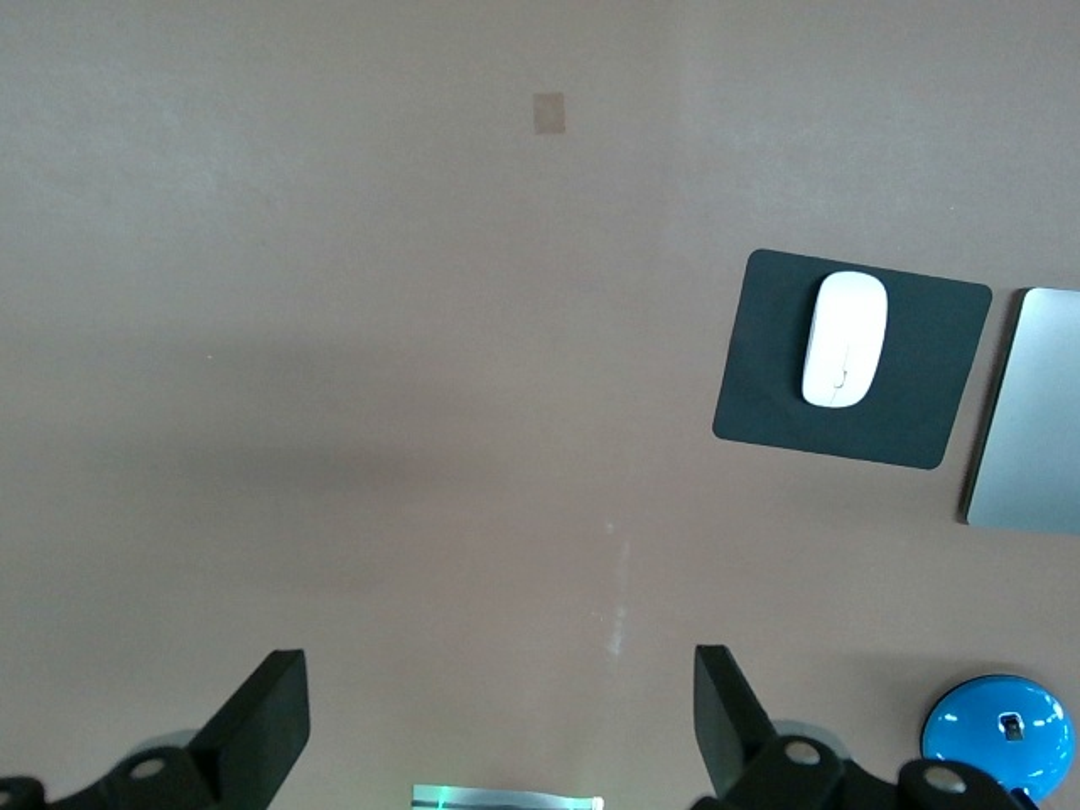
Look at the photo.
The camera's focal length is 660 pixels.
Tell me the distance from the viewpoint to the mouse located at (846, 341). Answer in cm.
52.5 cm.
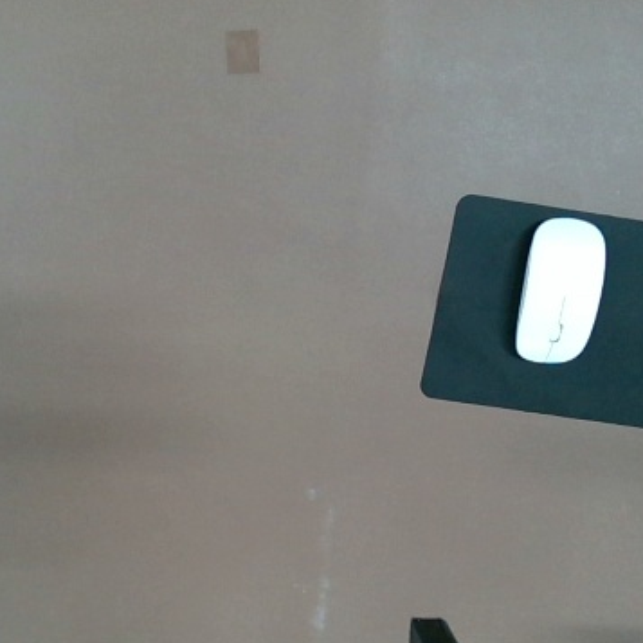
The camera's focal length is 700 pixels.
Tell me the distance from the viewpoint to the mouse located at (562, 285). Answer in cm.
52.4 cm.
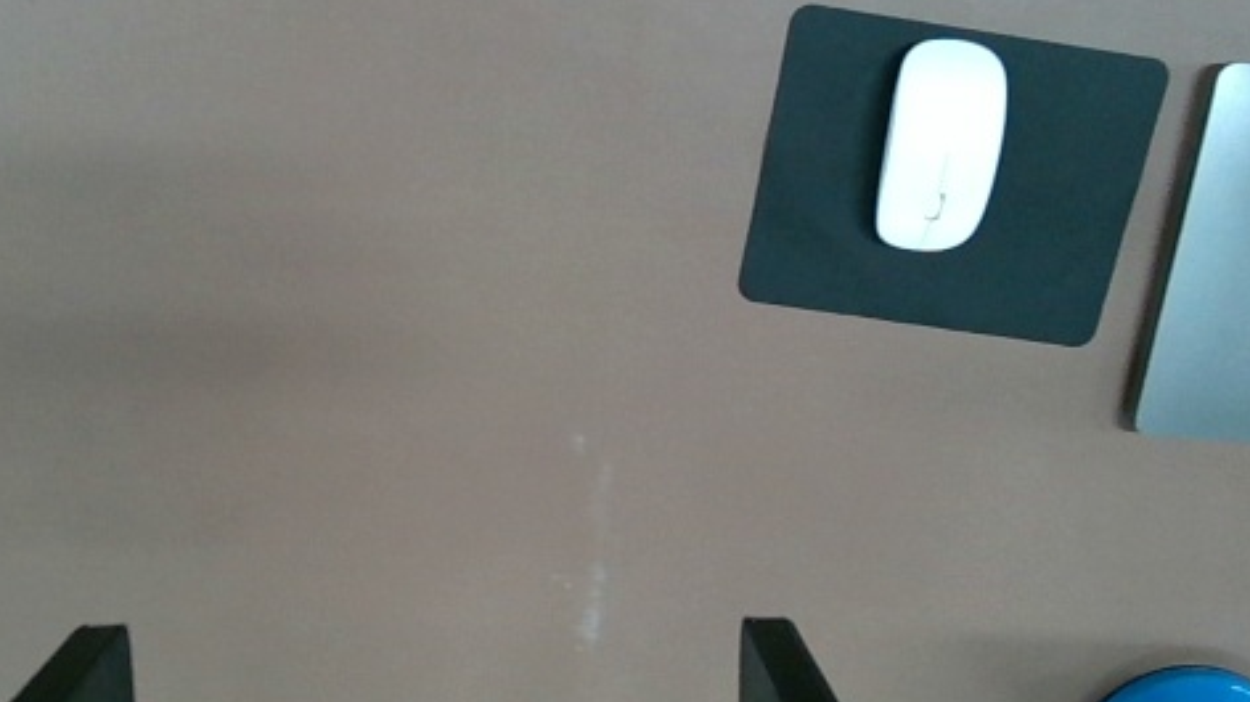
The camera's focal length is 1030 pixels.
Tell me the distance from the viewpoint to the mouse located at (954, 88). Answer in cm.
52.5 cm.
